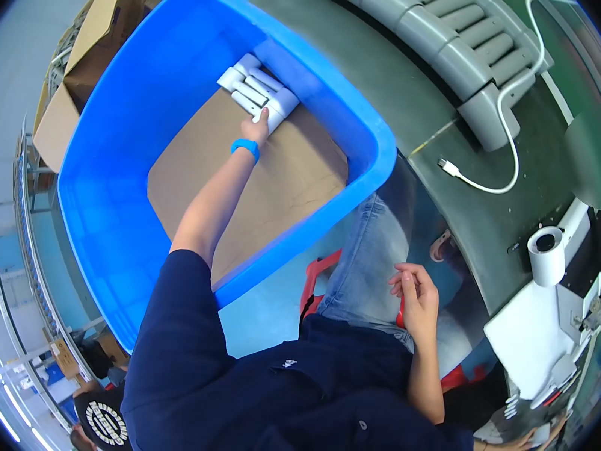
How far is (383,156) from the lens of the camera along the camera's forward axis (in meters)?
0.18

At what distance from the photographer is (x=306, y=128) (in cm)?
50.4

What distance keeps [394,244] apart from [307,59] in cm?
36.5

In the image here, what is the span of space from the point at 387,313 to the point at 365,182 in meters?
0.34

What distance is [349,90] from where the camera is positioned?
17.8cm

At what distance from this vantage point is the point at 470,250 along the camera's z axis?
8.37 inches

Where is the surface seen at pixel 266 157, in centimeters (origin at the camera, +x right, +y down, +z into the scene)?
(-8.0, -16.1, 53.1)

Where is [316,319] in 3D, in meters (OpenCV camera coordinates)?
(0.034, 0.199, 0.464)

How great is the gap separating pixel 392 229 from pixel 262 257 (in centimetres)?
29.8

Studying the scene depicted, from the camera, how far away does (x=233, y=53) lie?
43.7 centimetres

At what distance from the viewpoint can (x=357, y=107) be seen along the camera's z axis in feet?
0.59

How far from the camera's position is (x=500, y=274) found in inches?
8.11

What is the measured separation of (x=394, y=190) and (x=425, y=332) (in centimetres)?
27.6

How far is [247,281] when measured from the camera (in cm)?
23.6

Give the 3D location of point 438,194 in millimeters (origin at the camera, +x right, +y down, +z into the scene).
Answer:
(149, -33, 216)

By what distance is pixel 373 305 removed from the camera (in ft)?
1.40
